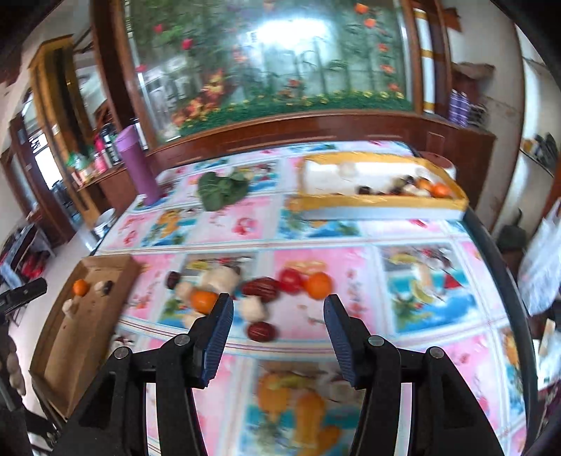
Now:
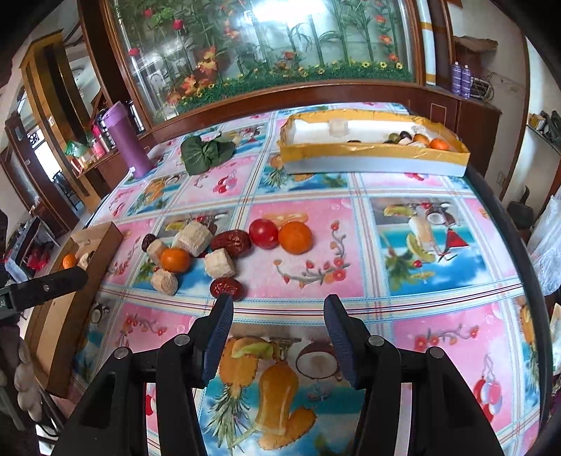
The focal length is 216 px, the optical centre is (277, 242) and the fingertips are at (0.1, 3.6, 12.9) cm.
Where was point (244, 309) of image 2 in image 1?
[277, 349]
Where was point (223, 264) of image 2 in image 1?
[257, 310]
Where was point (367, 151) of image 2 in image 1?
[379, 202]
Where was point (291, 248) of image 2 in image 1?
[314, 294]
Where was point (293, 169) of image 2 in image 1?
[310, 216]
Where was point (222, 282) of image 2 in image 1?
[256, 326]
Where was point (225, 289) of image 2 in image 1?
[260, 331]
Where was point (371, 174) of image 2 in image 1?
[379, 221]
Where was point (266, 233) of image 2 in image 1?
[291, 281]
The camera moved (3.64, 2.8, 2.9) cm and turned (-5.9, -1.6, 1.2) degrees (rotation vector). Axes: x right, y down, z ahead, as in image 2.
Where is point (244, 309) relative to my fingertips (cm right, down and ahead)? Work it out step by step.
Match in image 1: (277, 349)
Lens distortion: small
Corrected for the turn = (277, 349) rotated by (5.9, 1.6, -1.2) degrees = (285, 323)
Parallax in x = 285 − 244 = 41 px
Pixels from centre = 285 − 277 = 8 px
Depth = (focal length × move right − pixels from centre × move ahead) / parallax = (216 × 3.64 − 8 × 2.9) / 41 = (786.24 − 23.2) / 41 = 763.04 / 41 = 18.6 cm
Right of the camera ≈ -2.9 cm
Down from the camera ≈ 6.1 cm
From the fingertips = (right, down, depth) − fingertips = (-2.9, 6.1, 18.6) − (0.1, 3.6, 12.9) = (-3.0, 2.5, 5.7) cm
Would the fingertips close on that exact spot? no
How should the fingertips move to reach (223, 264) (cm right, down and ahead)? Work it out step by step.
Match in image 1: (257, 310)
Lens distortion: small
Corrected for the turn = (257, 310) rotated by (5.9, 1.6, -1.2) degrees = (265, 286)
Parallax in x = 265 − 223 = 42 px
Pixels from centre = 265 − 277 = -12 px
Depth = (focal length × move right − pixels from centre × move ahead) / parallax = (216 × 3.64 − (-12) × 2.9) / 42 = (786.24 − (-34.8)) / 42 = 821.04 / 42 = 19.5 cm
Right of the camera = (x − centre x) × depth / focal length = (223 − 277) × 19.5 / 216 = -4.9 cm
Down from the camera = (y − centre y) × depth / focal length = (264 − 242) × 19.5 / 216 = 2.0 cm
From the fingertips = (right, down, depth) − fingertips = (-4.9, 2.0, 19.5) − (0.1, 3.6, 12.9) = (-5.0, -1.6, 6.6) cm
Would the fingertips close on that exact spot? no
